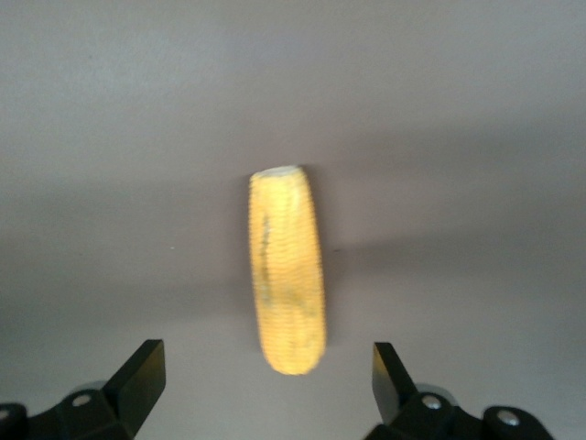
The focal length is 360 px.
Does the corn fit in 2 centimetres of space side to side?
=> no
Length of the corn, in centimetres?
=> 15 centimetres
